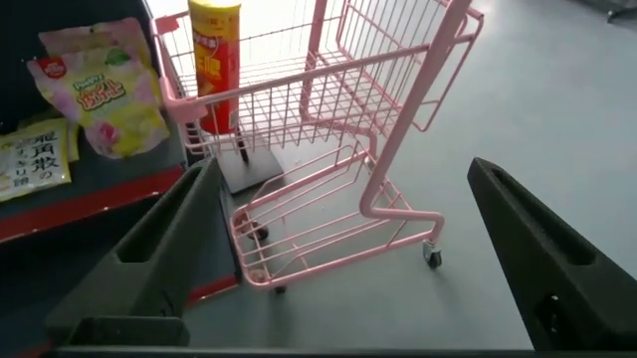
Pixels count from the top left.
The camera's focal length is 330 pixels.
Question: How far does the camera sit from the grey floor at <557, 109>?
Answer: Approx. 158.1 centimetres

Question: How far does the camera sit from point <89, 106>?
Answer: Approx. 58.4 centimetres

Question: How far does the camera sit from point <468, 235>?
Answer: Approx. 113.9 centimetres

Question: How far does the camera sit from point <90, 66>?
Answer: Approx. 56.8 centimetres

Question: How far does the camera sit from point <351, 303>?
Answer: Approx. 98.8 centimetres

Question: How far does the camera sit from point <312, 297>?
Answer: Approx. 99.6 centimetres

